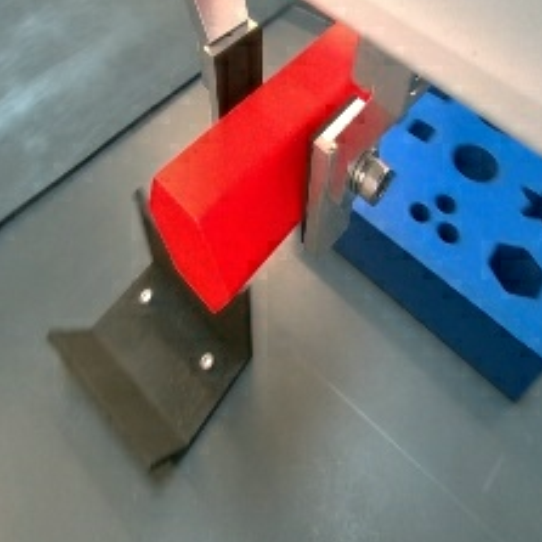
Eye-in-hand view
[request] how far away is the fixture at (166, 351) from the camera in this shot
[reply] roughly 0.313 m
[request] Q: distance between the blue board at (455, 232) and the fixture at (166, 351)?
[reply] roughly 0.255 m
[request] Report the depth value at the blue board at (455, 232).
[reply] roughly 0.325 m
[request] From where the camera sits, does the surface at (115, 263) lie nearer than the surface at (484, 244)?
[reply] no
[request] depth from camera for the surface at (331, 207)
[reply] roughly 0.131 m
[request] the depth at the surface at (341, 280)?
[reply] roughly 0.359 m
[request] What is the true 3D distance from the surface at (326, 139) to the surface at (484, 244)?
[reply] roughly 0.256 m
